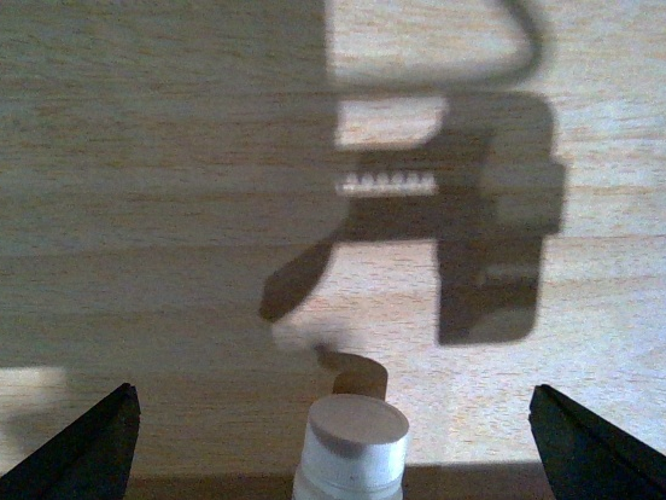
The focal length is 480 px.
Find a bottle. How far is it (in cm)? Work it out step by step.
Pixel: (350, 484)
Edges: (293, 483), (402, 496)
Span in the image = √((402 - 293)² + (496 - 483)²) = 110 px
True span ≈ 2.8 cm
Depth = focal length × true span / span in the image = 480 × 2.8 / 110 = 12.2 cm
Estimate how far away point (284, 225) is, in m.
0.123
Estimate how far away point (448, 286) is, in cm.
12.9
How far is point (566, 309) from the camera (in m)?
0.133
